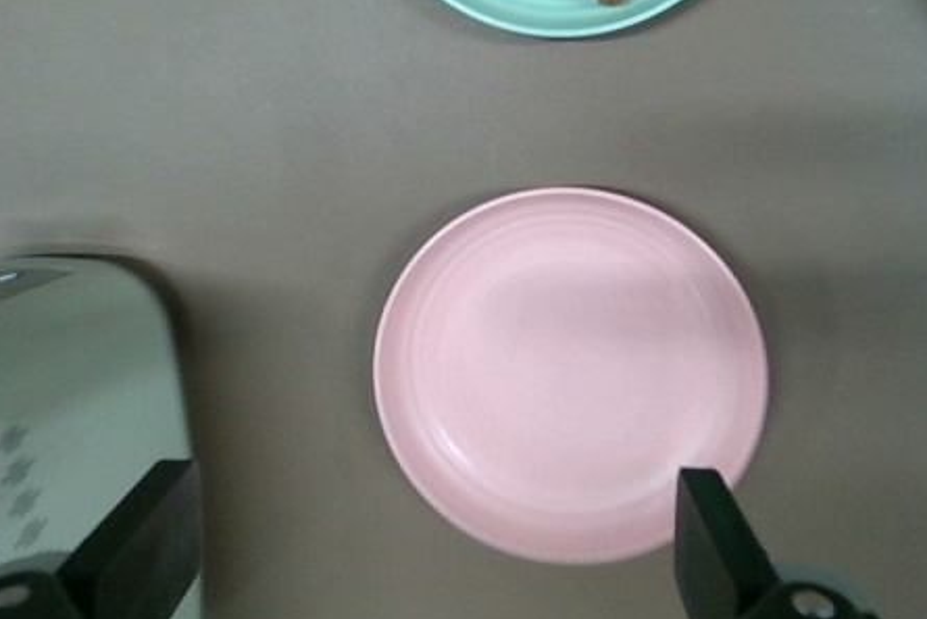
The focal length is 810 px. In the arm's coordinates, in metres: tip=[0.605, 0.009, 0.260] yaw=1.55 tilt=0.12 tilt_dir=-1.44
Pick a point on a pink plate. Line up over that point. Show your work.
Pink plate: at (571, 374)
Going straight down, the gripper lands at: (529, 269)
Offset right in the picture ≈ 0.021 m
Offset up in the picture ≈ -0.057 m
Picture right, in the arm's axes = (cos(yaw), sin(yaw)) = (cos(1.55), sin(1.55)) = (0.021, 1.000)
Picture up, in the arm's axes = (-sin(yaw), cos(yaw)) = (-1.000, 0.021)
Move = offset right * picture right + offset up * picture up = 0.021 * (0.021, 1.000) + (-0.057) * (-1.000, 0.021) = (0.057, 0.020) m
Goal = tip + move = (0.605, 0.009) + (0.057, 0.020) = (0.662, 0.029) m
Length of the move = sqrt(0.057^2 + 0.020^2) = 0.060 m
Already lined up (within 0.02 m)? 0.060 >= 0.02, so no
